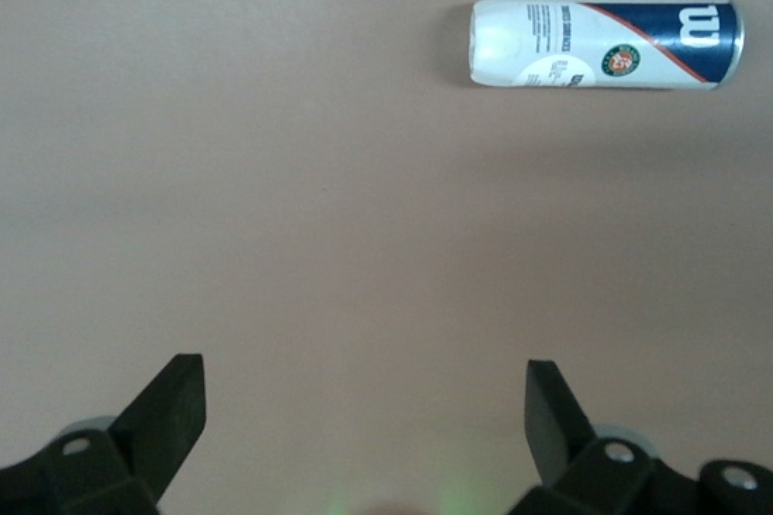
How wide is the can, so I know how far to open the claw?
6.9cm.
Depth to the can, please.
43.9cm.
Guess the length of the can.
21.5cm.
